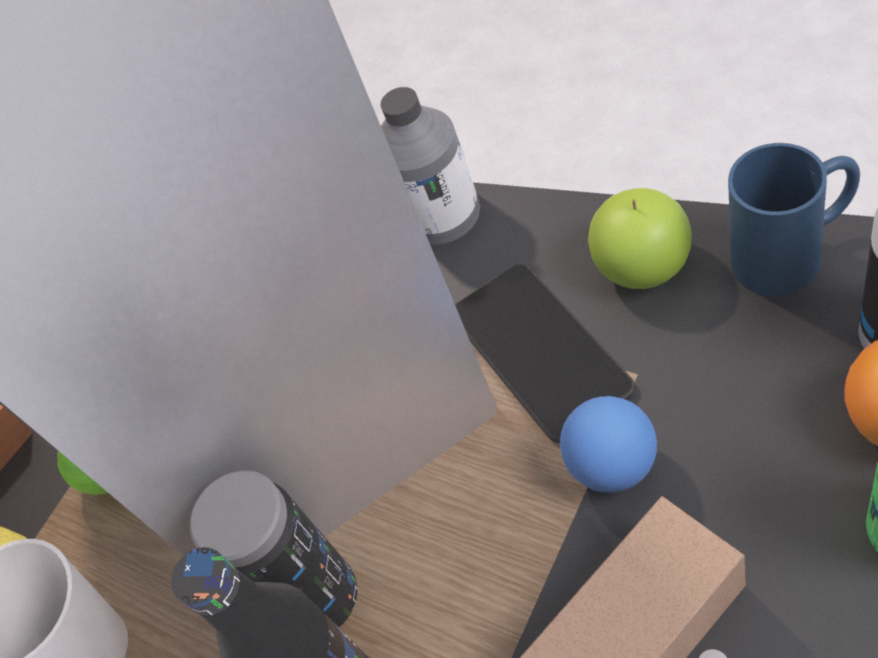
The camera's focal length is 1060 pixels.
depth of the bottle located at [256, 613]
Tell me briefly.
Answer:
Estimated at 56.5 centimetres.
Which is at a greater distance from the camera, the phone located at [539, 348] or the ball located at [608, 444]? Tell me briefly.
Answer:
The phone.
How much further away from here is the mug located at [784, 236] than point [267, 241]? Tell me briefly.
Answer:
The mug located at [784, 236] is 18.1 centimetres farther back.
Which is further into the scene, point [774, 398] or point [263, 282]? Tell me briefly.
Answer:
Point [774, 398] is the farther one.
